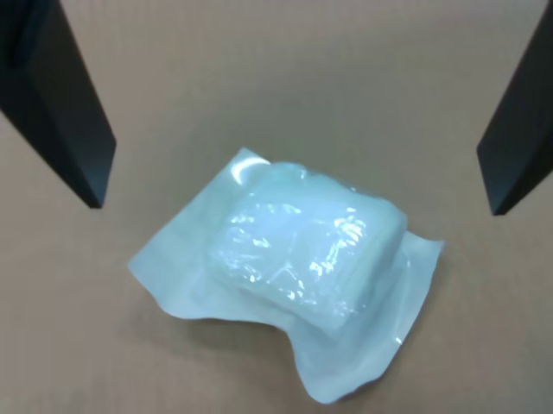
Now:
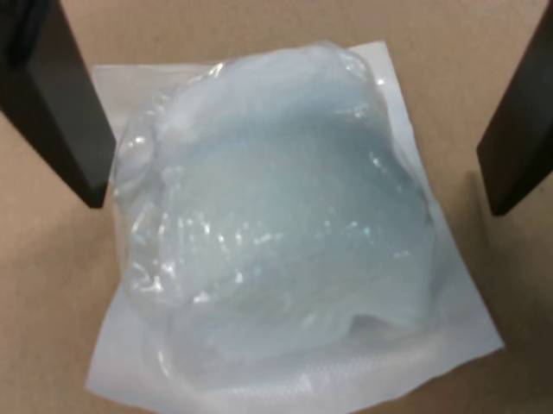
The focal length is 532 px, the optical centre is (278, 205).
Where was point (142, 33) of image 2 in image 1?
[182, 128]
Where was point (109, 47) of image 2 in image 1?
[159, 138]
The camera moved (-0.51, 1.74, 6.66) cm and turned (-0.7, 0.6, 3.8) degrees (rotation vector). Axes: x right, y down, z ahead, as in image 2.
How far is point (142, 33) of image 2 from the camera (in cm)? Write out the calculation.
Match in image 1: (182, 128)
Lens distortion: small
Corrected for the turn = (182, 128) rotated by (0.7, -0.6, -3.8) degrees = (171, 128)
Shift in y = 128 − 33 = 95 px
Pixels from centre = 128 − 205 = -77 px
Depth = (focal length × move down − pixels from centre × move ahead) ÷ shift = (532 × 1.74 − (-77) × 6.66) ÷ 95 = (925.68 − (-512.82)) ÷ 95 = 1438.5 ÷ 95 = 15.1 cm
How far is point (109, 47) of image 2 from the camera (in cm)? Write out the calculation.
Match in image 1: (159, 138)
Lens distortion: small
Corrected for the turn = (159, 138) rotated by (0.7, -0.6, -3.8) degrees = (149, 139)
Shift in y = 139 − 47 = 92 px
Pixels from centre = 139 − 205 = -66 px
Depth = (focal length × move down − pixels from centre × move ahead) ÷ shift = (532 × 1.74 − (-66) × 6.66) ÷ 92 = (925.68 − (-439.56)) ÷ 92 = 1365.24 ÷ 92 = 14.8 cm
